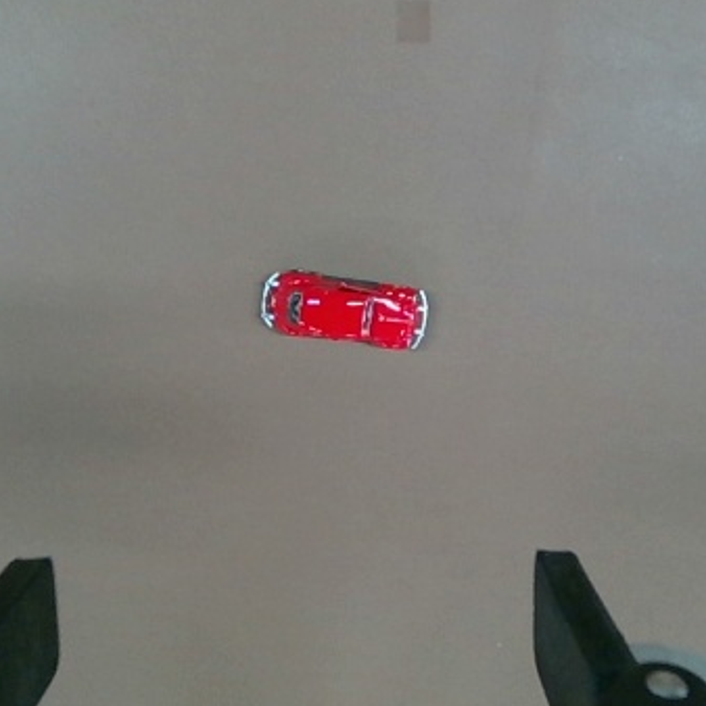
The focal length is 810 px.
Q: How far would the fingers have to move in a straight line to touch the car near [306, 306]?
A: 40.2 cm
